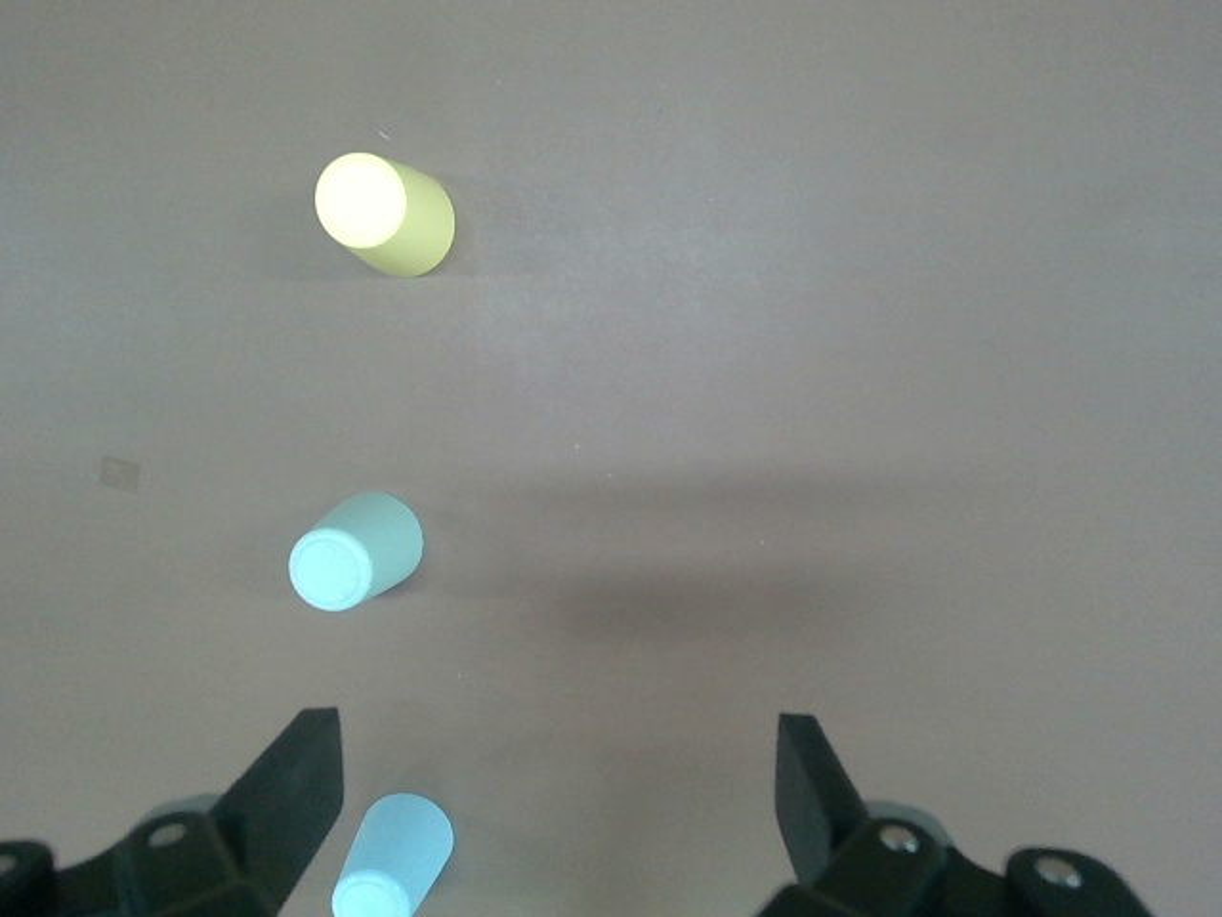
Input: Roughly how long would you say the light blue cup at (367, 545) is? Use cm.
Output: around 9.8 centimetres
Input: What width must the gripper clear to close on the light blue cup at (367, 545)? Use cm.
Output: around 6.3 centimetres
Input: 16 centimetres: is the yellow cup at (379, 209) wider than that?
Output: no
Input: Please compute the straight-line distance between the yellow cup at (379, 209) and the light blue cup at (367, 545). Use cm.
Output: around 21.2 centimetres
